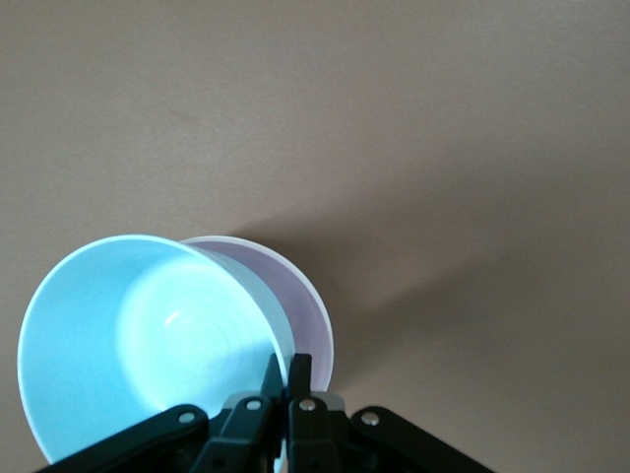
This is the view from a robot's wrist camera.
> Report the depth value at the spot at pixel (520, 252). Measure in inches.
9.3 in
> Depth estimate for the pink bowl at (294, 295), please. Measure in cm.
23.6 cm
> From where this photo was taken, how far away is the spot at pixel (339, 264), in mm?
237 mm
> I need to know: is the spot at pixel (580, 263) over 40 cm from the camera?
No
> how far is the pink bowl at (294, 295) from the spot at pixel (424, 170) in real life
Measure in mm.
110 mm
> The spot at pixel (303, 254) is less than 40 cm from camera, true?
Yes
